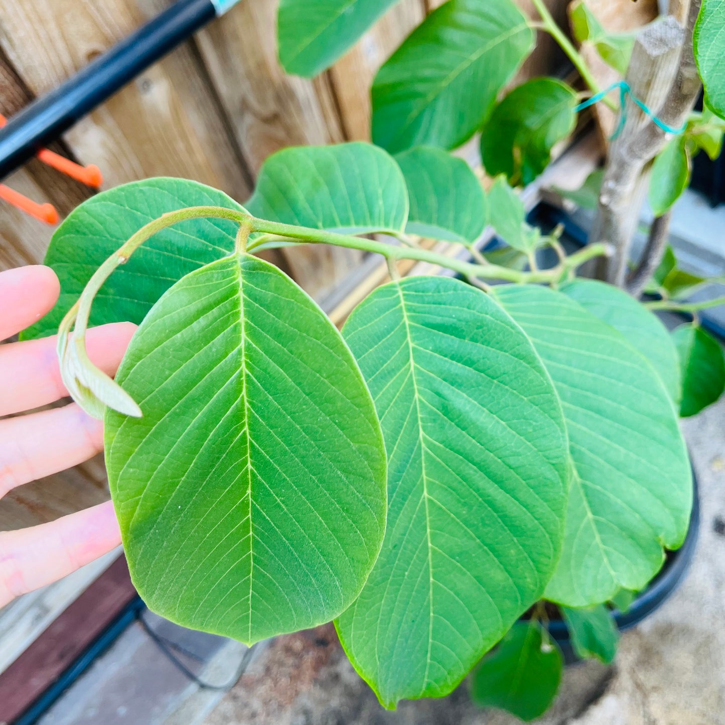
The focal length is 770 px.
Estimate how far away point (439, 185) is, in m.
0.427
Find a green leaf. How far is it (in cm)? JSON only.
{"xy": [452, 483], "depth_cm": 30.6}
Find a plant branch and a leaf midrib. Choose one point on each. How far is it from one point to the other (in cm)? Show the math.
Plant branch: pixel (428, 256), depth ~ 32.7 cm
Leaf midrib: pixel (422, 473), depth ~ 30.6 cm
Gap in the image plane ~ 9.0 cm
Depth gap = 32.7 - 30.6 = 2.1 cm
Straight-line distance = sqrt(gap in the image plane**2 + depth gap**2) = sqrt(9.0**2 + 2.1**2) = 9.2 cm
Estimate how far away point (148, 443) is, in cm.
26.5
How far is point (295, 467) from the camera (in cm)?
27.0
